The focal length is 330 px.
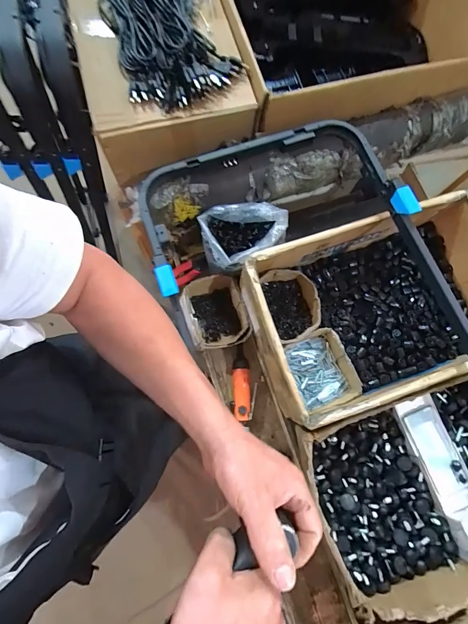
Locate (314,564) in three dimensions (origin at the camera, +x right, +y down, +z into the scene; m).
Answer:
(0.176, 0.548, 0.757)

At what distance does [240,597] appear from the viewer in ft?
0.910

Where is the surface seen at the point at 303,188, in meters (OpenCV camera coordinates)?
(0.159, -0.284, 0.741)

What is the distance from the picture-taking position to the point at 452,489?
0.677 meters

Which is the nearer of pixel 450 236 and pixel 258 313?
pixel 258 313

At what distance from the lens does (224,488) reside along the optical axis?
12.59 inches

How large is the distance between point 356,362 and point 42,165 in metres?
0.810

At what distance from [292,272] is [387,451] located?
420 mm

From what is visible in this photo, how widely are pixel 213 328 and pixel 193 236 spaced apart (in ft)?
0.960

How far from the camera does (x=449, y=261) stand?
2.567 ft

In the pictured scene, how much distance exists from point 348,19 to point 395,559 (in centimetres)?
125.2

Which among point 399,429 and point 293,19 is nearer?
point 399,429

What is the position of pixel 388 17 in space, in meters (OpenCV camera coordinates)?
(0.408, -0.780, 0.840)

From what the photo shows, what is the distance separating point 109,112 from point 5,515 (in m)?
0.702

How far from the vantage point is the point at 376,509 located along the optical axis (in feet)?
2.253

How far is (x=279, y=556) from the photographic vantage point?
0.288m

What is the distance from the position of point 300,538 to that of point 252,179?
0.623m

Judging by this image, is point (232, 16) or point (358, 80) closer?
point (358, 80)

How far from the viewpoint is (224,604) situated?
270 mm

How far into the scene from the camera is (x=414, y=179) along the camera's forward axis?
982mm

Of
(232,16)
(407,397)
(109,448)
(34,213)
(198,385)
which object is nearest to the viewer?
(34,213)

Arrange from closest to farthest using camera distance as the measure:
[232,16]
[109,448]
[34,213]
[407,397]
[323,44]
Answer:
[34,213] → [109,448] → [407,397] → [232,16] → [323,44]

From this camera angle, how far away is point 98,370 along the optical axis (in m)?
0.493
